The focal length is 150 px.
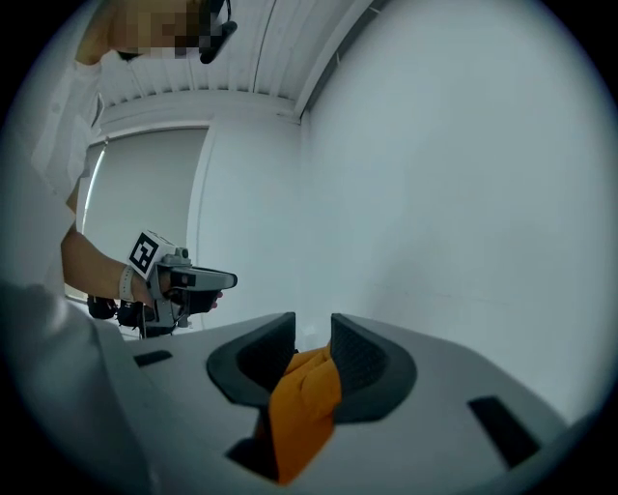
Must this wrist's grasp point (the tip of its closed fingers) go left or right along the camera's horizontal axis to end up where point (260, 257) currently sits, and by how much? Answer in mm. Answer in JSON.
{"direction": "left", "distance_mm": 438}

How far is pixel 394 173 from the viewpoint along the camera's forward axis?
49.5 cm

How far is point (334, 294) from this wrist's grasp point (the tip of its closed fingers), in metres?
0.80

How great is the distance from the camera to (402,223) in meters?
0.48

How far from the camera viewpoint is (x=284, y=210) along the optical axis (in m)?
1.31

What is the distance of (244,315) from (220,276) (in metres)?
1.11

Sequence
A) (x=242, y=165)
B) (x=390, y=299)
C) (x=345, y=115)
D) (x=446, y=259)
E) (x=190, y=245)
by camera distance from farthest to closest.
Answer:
(x=242, y=165) → (x=190, y=245) → (x=345, y=115) → (x=390, y=299) → (x=446, y=259)

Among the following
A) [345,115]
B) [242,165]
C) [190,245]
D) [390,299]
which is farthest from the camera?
[242,165]

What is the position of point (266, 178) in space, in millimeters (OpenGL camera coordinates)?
(-428, 628, -1275)

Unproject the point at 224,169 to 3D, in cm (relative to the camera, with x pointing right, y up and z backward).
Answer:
(-81.3, 69.7, -114.5)

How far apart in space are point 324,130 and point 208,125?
1.29 meters

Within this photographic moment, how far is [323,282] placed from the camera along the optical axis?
971 mm

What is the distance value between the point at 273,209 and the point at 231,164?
60.4 centimetres

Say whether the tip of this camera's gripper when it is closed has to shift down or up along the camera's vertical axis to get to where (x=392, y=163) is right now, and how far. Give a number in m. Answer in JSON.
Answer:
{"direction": "up", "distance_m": 0.379}

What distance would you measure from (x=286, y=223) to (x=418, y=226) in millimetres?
1071

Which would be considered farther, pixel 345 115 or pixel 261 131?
pixel 261 131

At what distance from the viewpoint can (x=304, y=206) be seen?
1290 millimetres

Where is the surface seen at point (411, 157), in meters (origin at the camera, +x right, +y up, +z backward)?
(0.355, 0.314, -0.416)

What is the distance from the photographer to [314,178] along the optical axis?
3.808 feet

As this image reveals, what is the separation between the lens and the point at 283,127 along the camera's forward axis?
1.37 meters

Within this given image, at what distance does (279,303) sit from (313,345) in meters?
0.46

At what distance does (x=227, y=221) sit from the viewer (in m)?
1.13

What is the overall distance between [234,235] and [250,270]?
1.068 feet

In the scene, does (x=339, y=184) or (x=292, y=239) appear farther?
(x=292, y=239)

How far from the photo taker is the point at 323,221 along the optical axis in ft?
3.30

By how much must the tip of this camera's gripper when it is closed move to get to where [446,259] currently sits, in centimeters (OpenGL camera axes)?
(38.9, 1.1, -22.3)

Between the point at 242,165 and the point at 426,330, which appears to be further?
the point at 242,165
